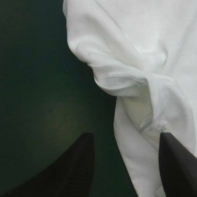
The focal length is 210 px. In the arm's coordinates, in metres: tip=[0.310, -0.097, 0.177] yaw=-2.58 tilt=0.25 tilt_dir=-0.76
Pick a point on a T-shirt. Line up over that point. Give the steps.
T-shirt: at (162, 64)
Going straight down, the gripper lands at: (132, 115)
Error right in the picture ≈ 0.028 m
Error up in the picture ≈ 0.046 m
Picture right, in the arm's axes = (cos(yaw), sin(yaw)) = (cos(-2.58), sin(-2.58)) = (-0.846, -0.533)
Picture up, in the arm's axes = (-sin(yaw), cos(yaw)) = (0.533, -0.846)
Move = error right · picture right + error up · picture up = 0.028 · (-0.846, -0.533) + 0.046 · (0.533, -0.846) = (0.001, -0.054) m
Target = tip + move = (0.310, -0.097) + (0.001, -0.054) = (0.311, -0.151) m
Length of the move = √(0.001² + (-0.054)²) = 0.054 m
Lined up before moving (within 0.02 m)? 0.054 ≥ 0.02, so no
